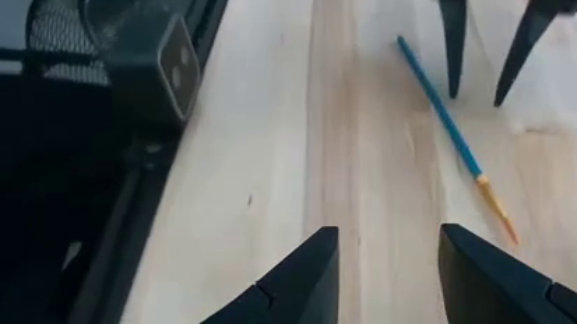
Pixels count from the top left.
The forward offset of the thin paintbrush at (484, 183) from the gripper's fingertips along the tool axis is 129 millimeters.
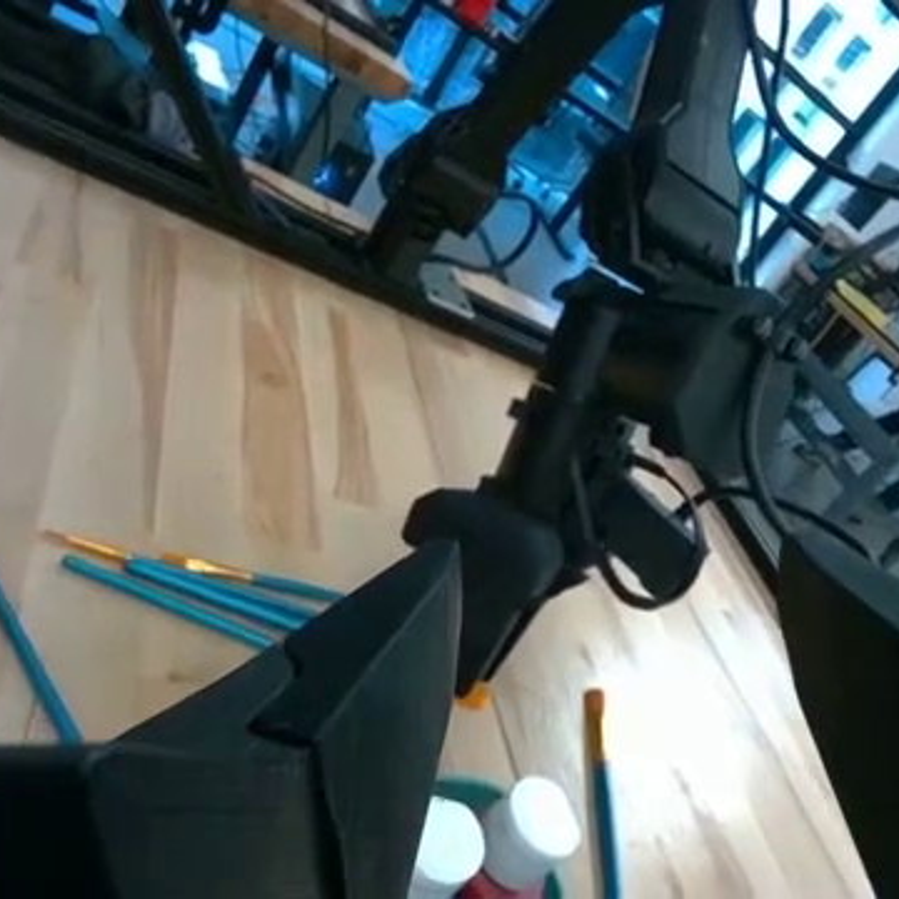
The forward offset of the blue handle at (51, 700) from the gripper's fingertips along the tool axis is 141 millimeters.
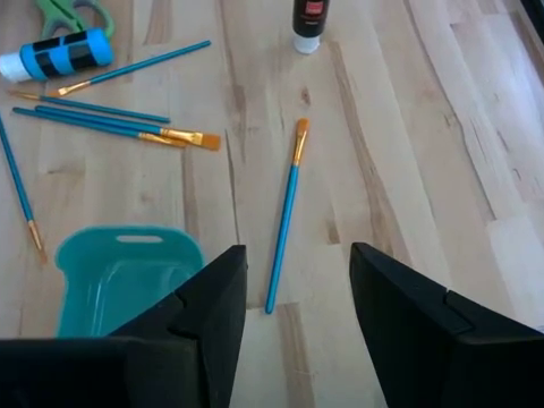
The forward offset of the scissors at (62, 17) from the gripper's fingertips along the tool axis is 346 millimeters.
